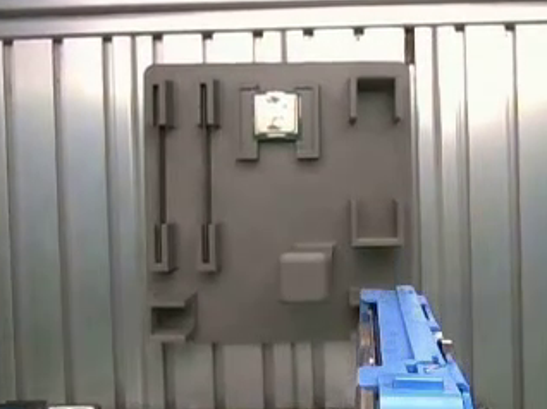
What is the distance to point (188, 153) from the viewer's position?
1.766ft

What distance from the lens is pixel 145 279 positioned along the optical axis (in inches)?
21.88

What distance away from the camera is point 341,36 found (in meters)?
0.53

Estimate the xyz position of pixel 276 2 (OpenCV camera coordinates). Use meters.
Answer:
(0.003, -0.159, 0.535)

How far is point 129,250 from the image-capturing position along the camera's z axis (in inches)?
21.93

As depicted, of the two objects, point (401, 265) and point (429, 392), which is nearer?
point (429, 392)

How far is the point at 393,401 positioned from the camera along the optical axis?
0.14 metres

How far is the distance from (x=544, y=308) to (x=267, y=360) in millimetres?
224

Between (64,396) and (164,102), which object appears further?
(64,396)

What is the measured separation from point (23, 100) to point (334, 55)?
0.814 ft

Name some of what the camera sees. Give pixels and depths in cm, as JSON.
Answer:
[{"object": "tray", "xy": [274, 196], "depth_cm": 53.3}]

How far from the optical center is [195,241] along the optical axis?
0.54 meters

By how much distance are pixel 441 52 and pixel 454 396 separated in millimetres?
424

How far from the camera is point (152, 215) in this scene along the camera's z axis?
0.53 m

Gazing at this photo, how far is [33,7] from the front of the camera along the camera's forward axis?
0.56 metres

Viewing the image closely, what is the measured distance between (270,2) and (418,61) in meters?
0.12

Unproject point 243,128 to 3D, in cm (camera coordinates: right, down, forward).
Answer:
(-2.2, -5.8, 52.5)
